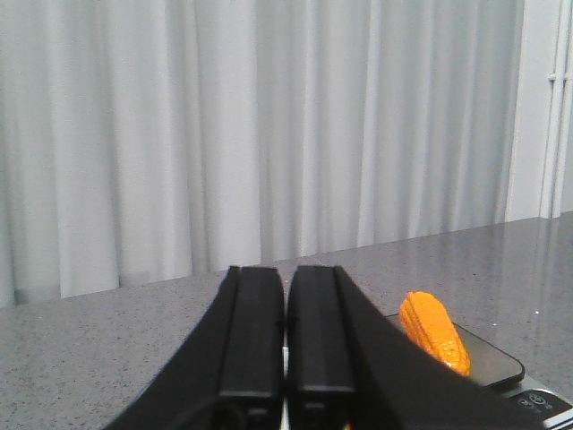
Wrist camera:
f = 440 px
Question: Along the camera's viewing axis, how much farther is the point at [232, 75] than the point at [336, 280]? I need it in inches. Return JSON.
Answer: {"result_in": 24.0}

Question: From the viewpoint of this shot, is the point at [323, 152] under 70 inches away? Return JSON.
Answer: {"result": true}

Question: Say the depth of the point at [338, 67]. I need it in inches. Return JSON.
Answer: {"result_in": 31.9}

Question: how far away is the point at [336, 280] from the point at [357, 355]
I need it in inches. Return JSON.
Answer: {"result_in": 1.3}

